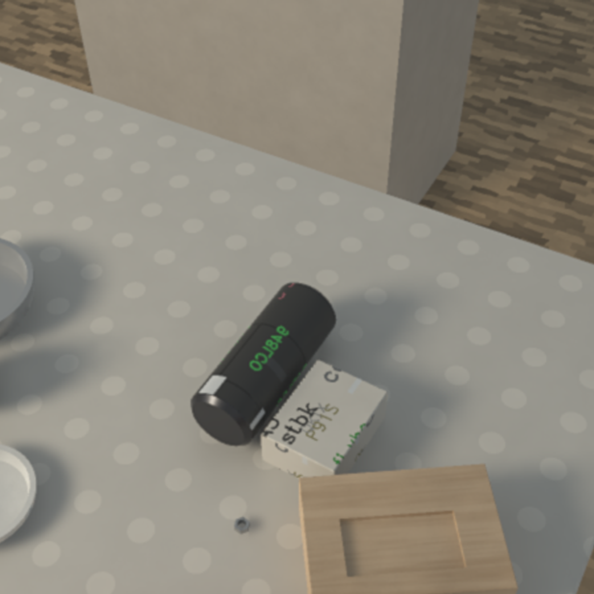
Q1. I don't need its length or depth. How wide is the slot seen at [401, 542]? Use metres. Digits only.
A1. 0.040

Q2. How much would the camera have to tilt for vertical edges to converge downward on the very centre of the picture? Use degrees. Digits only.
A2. 43

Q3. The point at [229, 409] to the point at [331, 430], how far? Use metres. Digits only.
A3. 0.073

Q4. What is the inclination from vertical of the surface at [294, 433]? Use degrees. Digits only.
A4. 90

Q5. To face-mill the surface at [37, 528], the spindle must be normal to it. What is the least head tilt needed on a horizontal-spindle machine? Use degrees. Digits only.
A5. 90

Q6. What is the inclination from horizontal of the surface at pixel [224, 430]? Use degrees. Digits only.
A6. 90

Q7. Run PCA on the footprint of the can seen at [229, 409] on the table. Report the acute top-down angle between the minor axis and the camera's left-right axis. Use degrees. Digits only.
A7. 30

